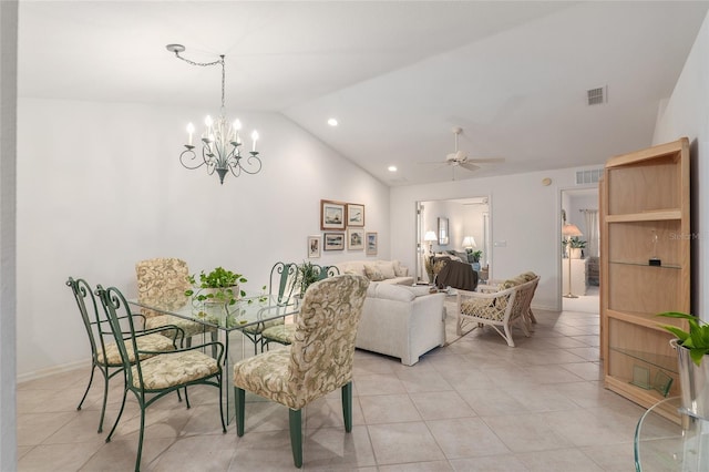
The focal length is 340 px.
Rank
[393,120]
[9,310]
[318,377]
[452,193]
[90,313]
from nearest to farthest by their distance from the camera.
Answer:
[9,310]
[318,377]
[90,313]
[393,120]
[452,193]

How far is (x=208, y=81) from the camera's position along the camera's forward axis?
12.0ft

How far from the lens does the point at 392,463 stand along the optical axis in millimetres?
2016

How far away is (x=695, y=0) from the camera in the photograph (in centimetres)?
262

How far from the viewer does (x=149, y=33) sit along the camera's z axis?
2.55 m

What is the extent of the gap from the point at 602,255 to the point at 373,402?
2.42 m

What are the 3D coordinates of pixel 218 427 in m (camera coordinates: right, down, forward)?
(-0.96, 1.36, 2.40)

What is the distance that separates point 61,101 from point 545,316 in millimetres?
7124

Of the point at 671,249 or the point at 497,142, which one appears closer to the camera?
the point at 671,249

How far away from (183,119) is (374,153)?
3.48 metres

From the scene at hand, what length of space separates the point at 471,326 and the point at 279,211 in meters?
3.51

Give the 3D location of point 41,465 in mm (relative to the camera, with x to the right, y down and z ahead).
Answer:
(-1856, 1363, 2010)

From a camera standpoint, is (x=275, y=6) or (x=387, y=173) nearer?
(x=275, y=6)

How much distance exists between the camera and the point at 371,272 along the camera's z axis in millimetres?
6613

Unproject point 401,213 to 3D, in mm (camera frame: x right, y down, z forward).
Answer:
(1134, -547, 8164)

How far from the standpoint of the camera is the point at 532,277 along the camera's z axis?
182 inches

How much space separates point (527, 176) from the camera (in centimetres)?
636

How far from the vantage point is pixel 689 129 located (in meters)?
2.57

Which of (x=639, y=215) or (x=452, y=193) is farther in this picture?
(x=452, y=193)

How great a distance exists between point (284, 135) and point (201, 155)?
1.55m

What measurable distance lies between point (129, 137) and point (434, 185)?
577 cm

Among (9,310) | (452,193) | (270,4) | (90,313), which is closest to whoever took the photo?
(9,310)

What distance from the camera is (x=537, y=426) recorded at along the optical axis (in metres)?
2.42
